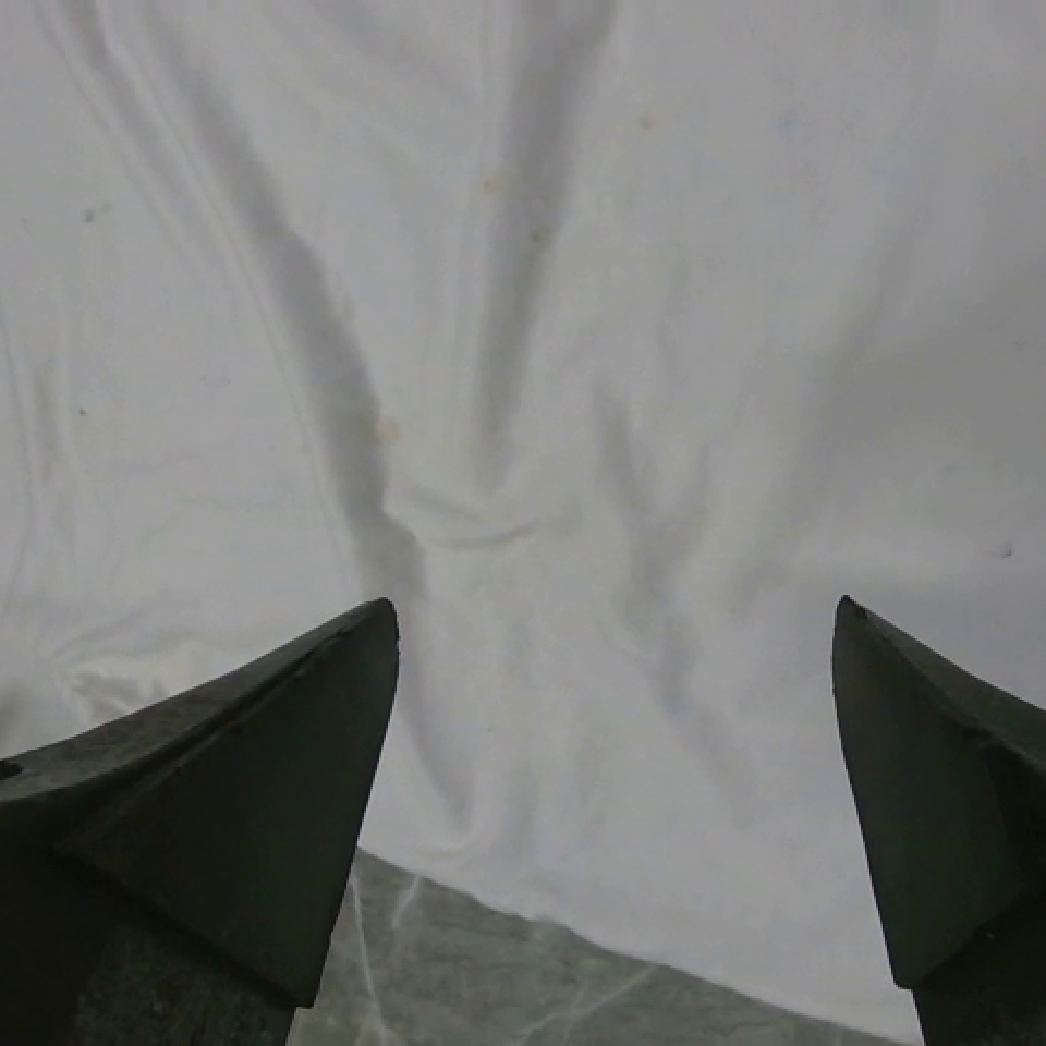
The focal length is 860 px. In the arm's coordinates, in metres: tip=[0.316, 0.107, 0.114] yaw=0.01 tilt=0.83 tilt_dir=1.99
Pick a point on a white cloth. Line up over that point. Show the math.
White cloth: at (611, 336)
Where the gripper would land: (774, 537)
Offset right in the image ≈ -0.050 m
Offset up in the image ≈ 0.058 m
Image right, in the arm's axes = (cos(yaw), sin(yaw)) = (cos(0.01), sin(0.01)) = (1.000, 0.010)
Image up, in the arm's axes = (-sin(yaw), cos(yaw)) = (-0.010, 1.000)
Move = offset right * image right + offset up * image up = -0.050 * (1.000, 0.010) + 0.058 * (-0.010, 1.000) = (-0.051, 0.058) m
Target = tip + move = (0.316, 0.107) + (-0.051, 0.058) = (0.265, 0.165) m
Length of the move = sqrt((-0.051)^2 + 0.058^2) = 0.077 m
Lined up to begin with (within 0.02 m)? 0.077 >= 0.02, so no
